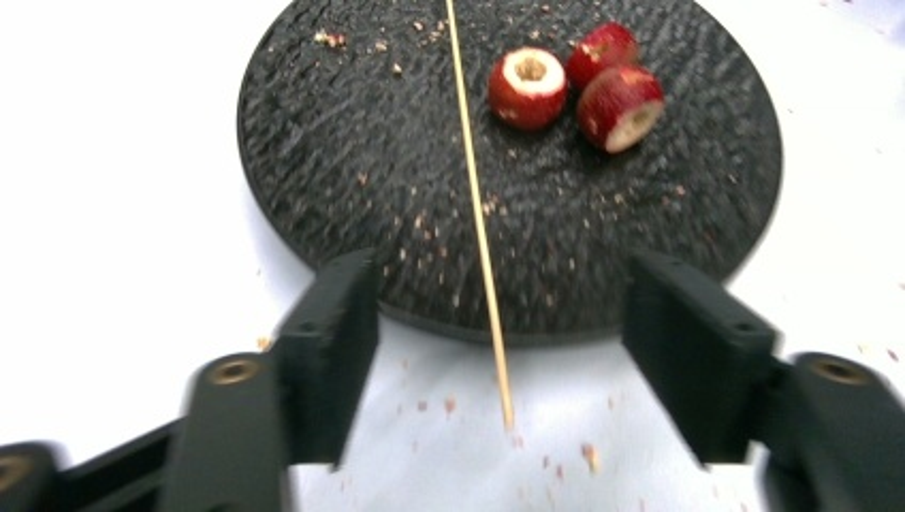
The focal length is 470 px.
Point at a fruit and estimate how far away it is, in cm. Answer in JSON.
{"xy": [526, 84], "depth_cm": 17.5}
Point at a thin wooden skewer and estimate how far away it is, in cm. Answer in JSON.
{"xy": [453, 33], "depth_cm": 20.9}
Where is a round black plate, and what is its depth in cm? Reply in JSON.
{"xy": [351, 129], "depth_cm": 18.0}
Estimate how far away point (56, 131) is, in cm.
19.1
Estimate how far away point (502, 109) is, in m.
0.182
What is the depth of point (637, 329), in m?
0.096
